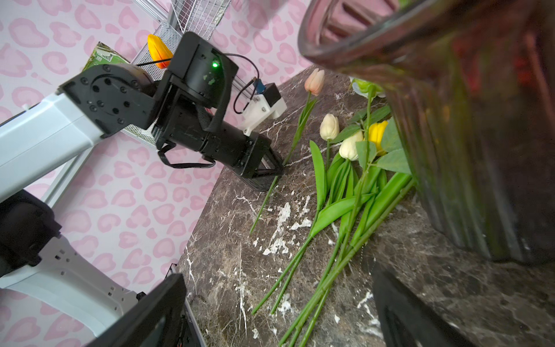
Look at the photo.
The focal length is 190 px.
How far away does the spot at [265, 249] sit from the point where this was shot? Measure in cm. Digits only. 38.0
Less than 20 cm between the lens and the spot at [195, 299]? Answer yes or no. No.
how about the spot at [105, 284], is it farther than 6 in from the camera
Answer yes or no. Yes.
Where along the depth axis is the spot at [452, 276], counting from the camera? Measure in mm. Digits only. 174
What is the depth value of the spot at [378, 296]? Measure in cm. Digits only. 8.9
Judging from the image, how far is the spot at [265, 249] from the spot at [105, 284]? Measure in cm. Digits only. 28.2
